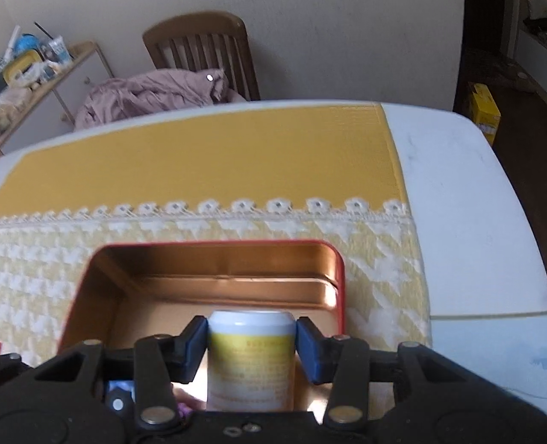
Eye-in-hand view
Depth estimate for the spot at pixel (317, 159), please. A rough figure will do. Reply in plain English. The spot at pixel (317, 159) lies at roughly 324 millimetres from the camera.
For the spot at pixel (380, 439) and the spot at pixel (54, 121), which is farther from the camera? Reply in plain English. Of the spot at pixel (380, 439) and the spot at pixel (54, 121), the more distant from the viewpoint is the spot at pixel (54, 121).
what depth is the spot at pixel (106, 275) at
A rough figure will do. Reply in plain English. From the look of it, the spot at pixel (106, 275) is 225 millimetres from the camera.
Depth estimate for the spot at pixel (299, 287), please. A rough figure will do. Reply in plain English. The spot at pixel (299, 287) lies at roughly 227 millimetres from the camera.
